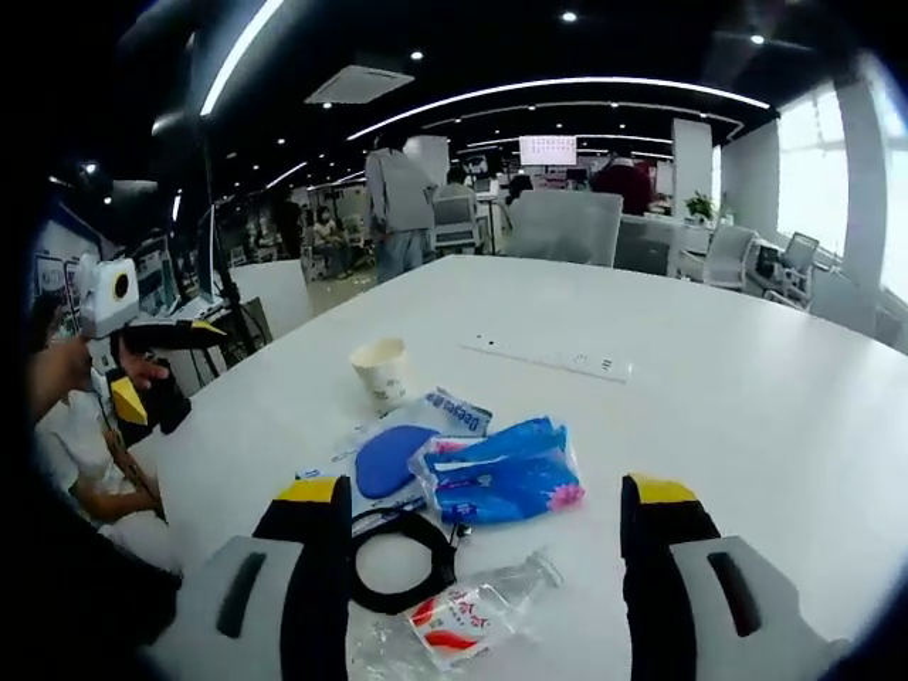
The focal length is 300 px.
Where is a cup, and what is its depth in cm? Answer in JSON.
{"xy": [376, 368], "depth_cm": 35.3}
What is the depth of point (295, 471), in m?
0.300
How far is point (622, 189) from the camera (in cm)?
189.1
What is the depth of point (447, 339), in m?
0.563
